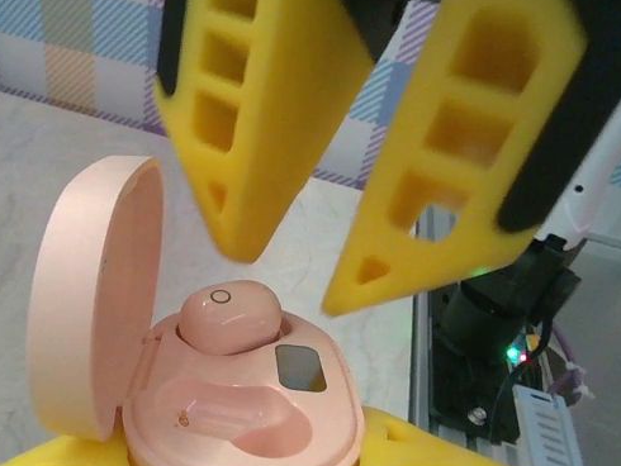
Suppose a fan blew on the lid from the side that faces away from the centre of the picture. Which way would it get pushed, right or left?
right
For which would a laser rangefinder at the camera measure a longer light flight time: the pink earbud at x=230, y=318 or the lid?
the pink earbud
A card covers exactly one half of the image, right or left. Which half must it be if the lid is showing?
right
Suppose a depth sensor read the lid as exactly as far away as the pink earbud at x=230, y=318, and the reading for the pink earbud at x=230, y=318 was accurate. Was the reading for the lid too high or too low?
too high
